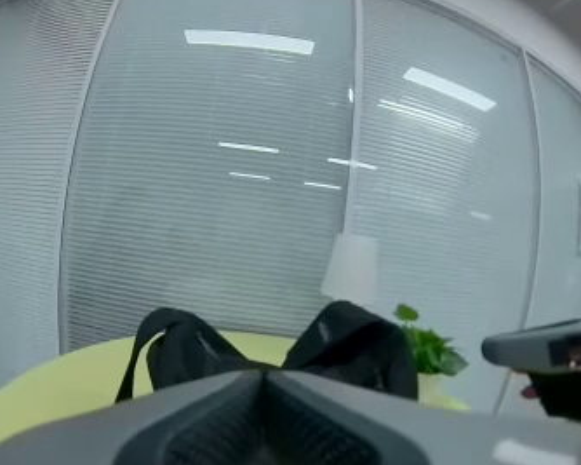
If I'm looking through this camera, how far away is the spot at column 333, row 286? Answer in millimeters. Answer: 696mm
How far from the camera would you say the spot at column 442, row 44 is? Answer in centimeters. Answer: 110.4cm
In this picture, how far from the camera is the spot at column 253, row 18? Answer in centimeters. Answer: 95.1cm
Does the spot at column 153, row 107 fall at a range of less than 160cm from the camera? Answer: Yes
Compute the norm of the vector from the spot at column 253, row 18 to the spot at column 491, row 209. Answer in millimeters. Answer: 1368mm
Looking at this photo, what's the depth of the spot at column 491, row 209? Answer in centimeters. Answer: 111.3cm
